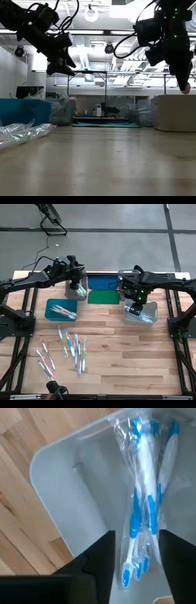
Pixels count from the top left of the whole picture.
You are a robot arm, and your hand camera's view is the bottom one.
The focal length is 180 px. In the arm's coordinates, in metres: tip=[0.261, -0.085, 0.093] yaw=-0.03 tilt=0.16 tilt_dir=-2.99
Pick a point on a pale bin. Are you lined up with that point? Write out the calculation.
Pale bin: at (66, 484)
Spot straight below the gripper: (145, 497)
Offset right in the picture ≈ -0.075 m
Offset up in the picture ≈ 0.014 m
Picture right, in the arm's axes = (cos(yaw), sin(yaw)) = (cos(-0.03), sin(-0.03)) = (1.000, -0.030)
Picture up, in the arm's axes = (-sin(yaw), cos(yaw)) = (0.030, 1.000)
Move = offset right * picture right + offset up * picture up = -0.075 * (1.000, -0.030) + 0.014 * (0.030, 1.000) = (-0.075, 0.016) m
New position = tip + move = (0.261, -0.085) + (-0.075, 0.016) = (0.186, -0.069) m
Distance to move = sqrt((-0.075)^2 + 0.016^2) = 0.077 m
Lined up (within 0.02 m)? 0.077 >= 0.02, so no
